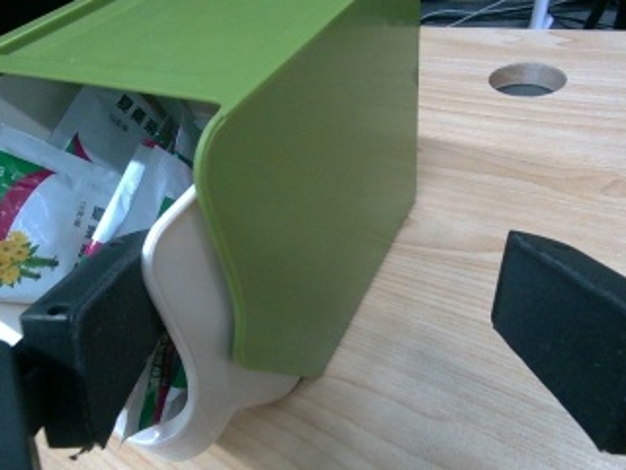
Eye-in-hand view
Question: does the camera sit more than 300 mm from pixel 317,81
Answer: No

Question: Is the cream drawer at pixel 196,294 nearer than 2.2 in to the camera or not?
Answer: No

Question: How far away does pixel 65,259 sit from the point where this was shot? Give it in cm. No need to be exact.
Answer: 16 cm

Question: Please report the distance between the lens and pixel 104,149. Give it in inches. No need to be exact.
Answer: 7 in

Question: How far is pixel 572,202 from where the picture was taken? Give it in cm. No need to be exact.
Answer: 23 cm

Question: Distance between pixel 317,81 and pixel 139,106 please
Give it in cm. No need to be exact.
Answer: 10 cm

